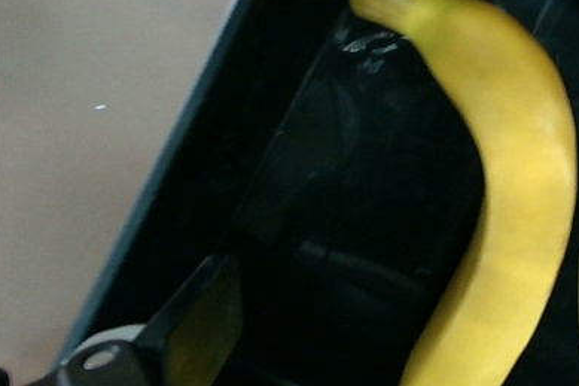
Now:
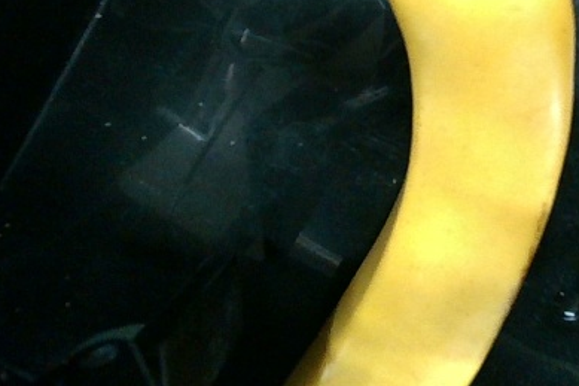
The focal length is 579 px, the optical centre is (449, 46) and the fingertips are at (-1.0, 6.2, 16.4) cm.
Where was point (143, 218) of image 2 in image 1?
[310, 261]
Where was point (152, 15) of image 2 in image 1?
[312, 131]
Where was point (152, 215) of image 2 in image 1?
[313, 254]
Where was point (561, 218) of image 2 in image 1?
[575, 238]
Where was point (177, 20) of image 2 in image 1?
[328, 134]
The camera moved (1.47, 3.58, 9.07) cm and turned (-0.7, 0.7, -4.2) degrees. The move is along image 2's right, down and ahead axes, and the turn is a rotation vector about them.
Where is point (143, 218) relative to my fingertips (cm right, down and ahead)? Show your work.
Match in image 1: (310, 261)
Lens distortion: small
Corrected for the turn = (310, 261) rotated by (0.7, -0.7, 4.2) degrees = (288, 243)
Parallax in x = 288 − 143 = 145 px
Pixels from centre = 288 − 449 = -161 px
Depth = (focal length × move right − pixels from centre × move ahead) ÷ parallax = (579 × 1.47 − (-161) × 9.07) ÷ 145 = (851.13 − (-1460.27)) ÷ 145 = 2311.4 ÷ 145 = 15.9 cm
Right of the camera = (x − centre x) × depth ÷ focal length = (143 − 449) × 15.9 ÷ 579 = -8.4 cm
Down from the camera = (y − centre y) × depth ÷ focal length = (218 − 46) × 15.9 ÷ 579 = 4.7 cm
Offset = (right, down, depth) − fingertips = (-8.4, 4.7, 15.9) − (-1.0, 6.2, 16.4) = (-7.4, -1.5, -0.5) cm
If I closed now, would that point be between the fingertips? no
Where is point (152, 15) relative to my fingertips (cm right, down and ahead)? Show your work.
Match in image 1: (312, 131)
Lens distortion: small
Corrected for the turn = (312, 131) rotated by (0.7, -0.7, 4.2) degrees = (299, 114)
Parallax in x = 299 − 152 = 147 px
Pixels from centre = 299 − 449 = -150 px
Depth = (focal length × move right − pixels from centre × move ahead) ÷ parallax = (579 × 1.47 − (-150) × 9.07) ÷ 147 = (851.13 − (-1360.5)) ÷ 147 = 2211.63 ÷ 147 = 15.0 cm
Right of the camera = (x − centre x) × depth ÷ focal length = (152 − 449) × 15.0 ÷ 579 = -7.7 cm
Down from the camera = (y − centre y) × depth ÷ focal length = (15 − 46) × 15.0 ÷ 579 = -0.8 cm
Offset = (right, down, depth) − fingertips = (-7.7, -0.8, 15.0) − (-1.0, 6.2, 16.4) = (-6.7, -7.0, -1.4) cm
If I closed now, would that point be between the fingertips? no
